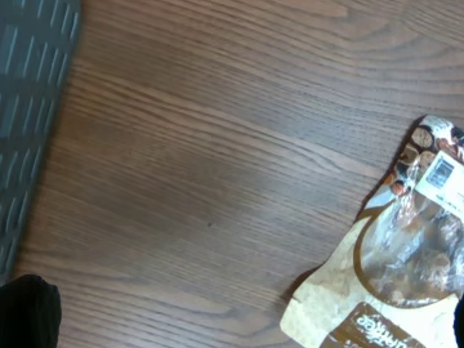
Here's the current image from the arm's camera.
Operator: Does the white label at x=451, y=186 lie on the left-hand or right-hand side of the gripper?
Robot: Right
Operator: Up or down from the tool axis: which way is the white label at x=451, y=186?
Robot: Down
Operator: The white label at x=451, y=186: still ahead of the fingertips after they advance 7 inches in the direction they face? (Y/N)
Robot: Y
